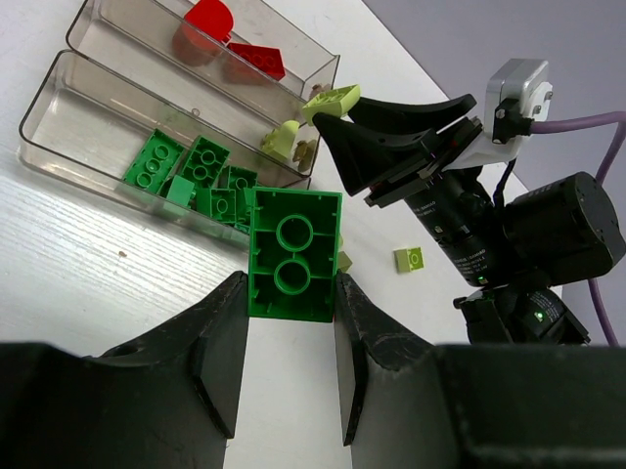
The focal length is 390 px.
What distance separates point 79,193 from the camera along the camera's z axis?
0.32 m

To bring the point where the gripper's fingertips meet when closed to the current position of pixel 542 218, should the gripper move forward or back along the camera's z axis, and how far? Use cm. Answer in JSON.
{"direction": "forward", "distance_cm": 11.8}

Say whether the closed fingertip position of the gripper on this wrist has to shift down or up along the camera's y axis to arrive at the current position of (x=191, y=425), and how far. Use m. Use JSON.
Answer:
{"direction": "down", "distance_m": 0.020}

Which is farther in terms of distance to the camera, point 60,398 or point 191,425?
point 191,425

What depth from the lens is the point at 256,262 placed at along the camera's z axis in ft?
0.46

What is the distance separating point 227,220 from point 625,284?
0.91 meters

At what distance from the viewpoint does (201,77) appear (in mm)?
396

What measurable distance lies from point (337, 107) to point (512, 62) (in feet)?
0.44

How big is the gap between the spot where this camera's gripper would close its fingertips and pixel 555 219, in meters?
0.21

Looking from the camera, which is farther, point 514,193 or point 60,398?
point 514,193

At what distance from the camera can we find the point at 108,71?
29.5cm

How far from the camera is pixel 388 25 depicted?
0.60 metres

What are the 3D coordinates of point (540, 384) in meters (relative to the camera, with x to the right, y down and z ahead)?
(0.019, 0.012, 0.031)

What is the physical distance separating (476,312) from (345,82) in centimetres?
36.2

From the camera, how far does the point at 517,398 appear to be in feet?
0.10

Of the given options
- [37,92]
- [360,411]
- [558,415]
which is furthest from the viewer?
[37,92]

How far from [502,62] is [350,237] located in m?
0.38

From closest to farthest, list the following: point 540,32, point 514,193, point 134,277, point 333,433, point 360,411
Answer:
1. point 360,411
2. point 134,277
3. point 333,433
4. point 540,32
5. point 514,193

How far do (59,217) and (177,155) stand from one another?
11.4 cm

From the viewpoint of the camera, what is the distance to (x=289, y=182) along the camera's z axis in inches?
15.76

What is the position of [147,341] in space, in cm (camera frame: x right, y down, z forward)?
(-3.4, 2.2, 8.1)

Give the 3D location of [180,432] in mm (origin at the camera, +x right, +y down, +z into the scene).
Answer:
(-23, 35, 68)

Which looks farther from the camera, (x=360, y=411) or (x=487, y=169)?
(x=487, y=169)

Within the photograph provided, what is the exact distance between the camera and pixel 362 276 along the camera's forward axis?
49.8 centimetres

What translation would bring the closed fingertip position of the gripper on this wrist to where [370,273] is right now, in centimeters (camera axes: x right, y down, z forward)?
(9.0, 2.9, 35.7)

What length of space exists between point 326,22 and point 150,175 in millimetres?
341

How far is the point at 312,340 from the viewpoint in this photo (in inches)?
17.28
